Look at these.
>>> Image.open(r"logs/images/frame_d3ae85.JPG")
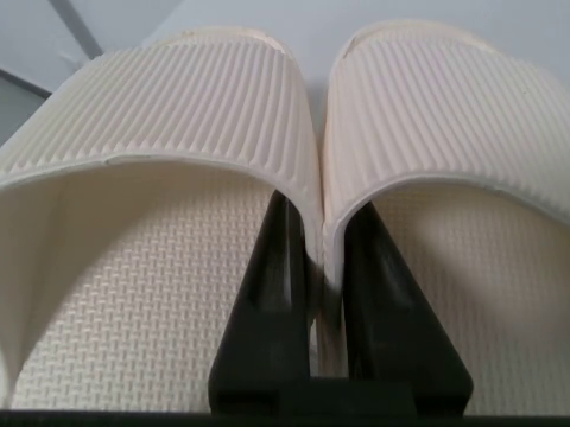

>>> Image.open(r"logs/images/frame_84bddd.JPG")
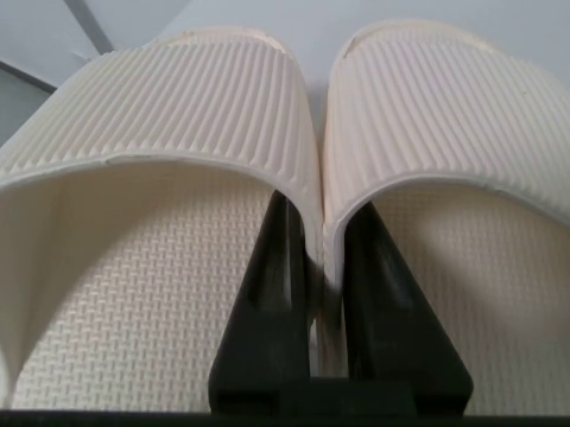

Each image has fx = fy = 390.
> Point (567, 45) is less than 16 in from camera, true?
Yep
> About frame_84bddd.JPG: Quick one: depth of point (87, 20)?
35.5 in
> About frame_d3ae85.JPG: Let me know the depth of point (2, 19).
45.2 in
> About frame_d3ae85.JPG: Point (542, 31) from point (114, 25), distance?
32.6 in
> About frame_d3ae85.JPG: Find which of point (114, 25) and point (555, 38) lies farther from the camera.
Point (114, 25)
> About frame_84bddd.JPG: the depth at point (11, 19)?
47.1 in
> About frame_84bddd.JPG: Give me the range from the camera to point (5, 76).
65.7 in
